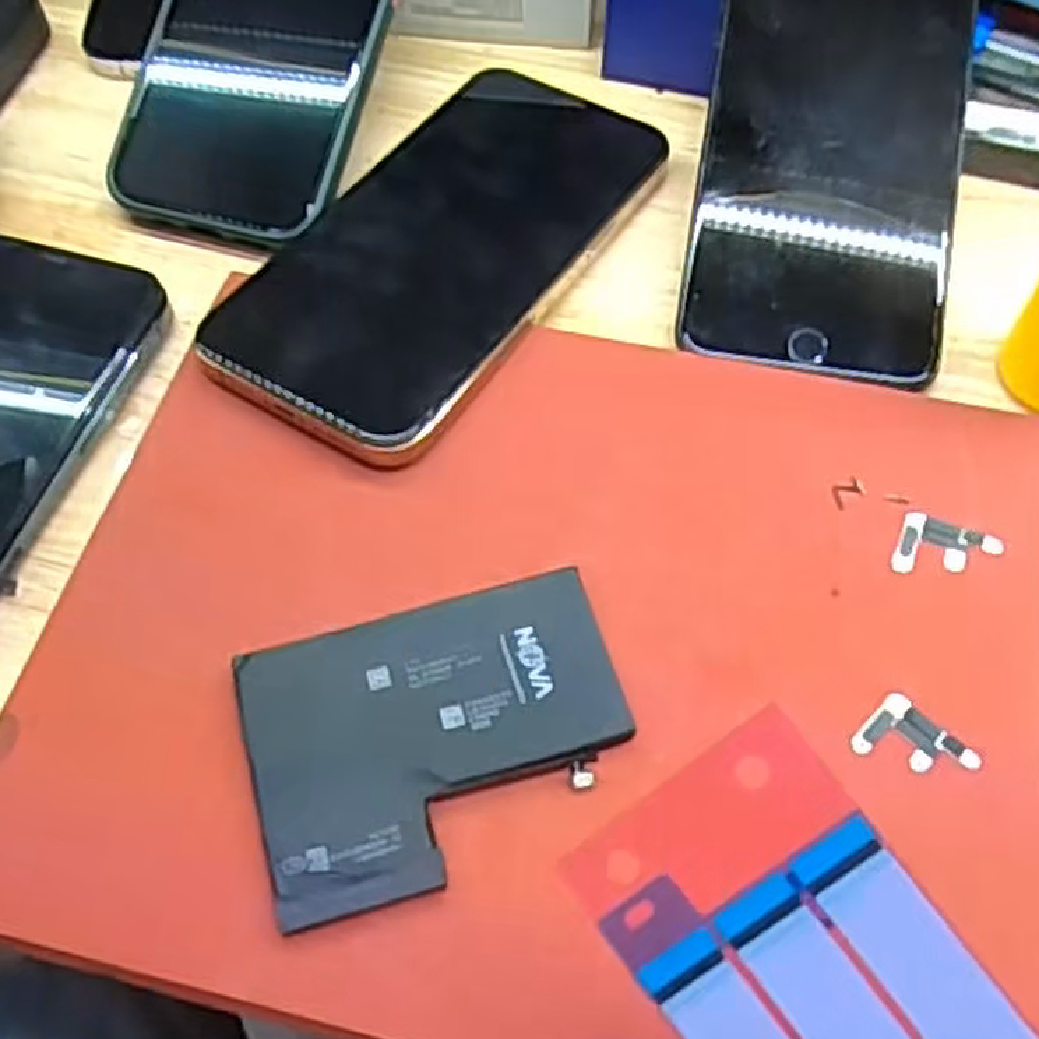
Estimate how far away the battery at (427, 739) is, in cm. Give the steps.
Endpoints: (255, 798), (626, 697)
Physical size ~ 9.0 cm
Apparent size = sqrt((626 - 255)**2 + (798 - 697)**2) = 385 px
Focal length ~ 1090 px
Distance from the camera = focal length * physical size / apparent size = 1090 * 9.0 / 385 = 25.5 cm
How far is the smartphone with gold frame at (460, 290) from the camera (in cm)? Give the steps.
Endpoints: (580, 97), (285, 420)
Physical size ~ 13.3 cm
Apparent size = sqrt((580 - 285)**2 + (420 - 97)**2) = 437 px
Distance from the camera = focal length * physical size / apparent size = 1090 * 13.3 / 437 = 33.2 cm
